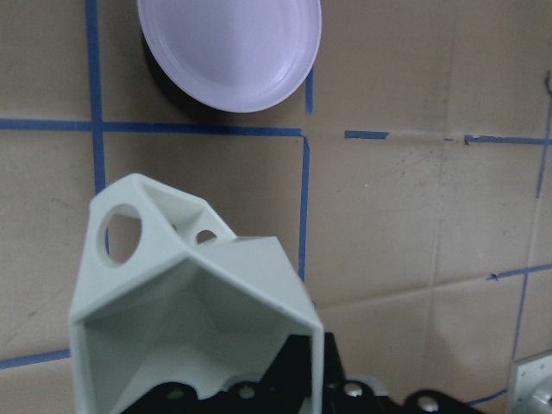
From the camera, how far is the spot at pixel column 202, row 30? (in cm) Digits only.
41.8
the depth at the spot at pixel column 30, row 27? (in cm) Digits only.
35.7
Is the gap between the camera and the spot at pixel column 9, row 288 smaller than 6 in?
No.
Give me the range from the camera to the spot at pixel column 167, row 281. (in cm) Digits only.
16.9
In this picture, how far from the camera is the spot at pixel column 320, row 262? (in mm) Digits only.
544
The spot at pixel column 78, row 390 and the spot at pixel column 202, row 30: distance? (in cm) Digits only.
37.5
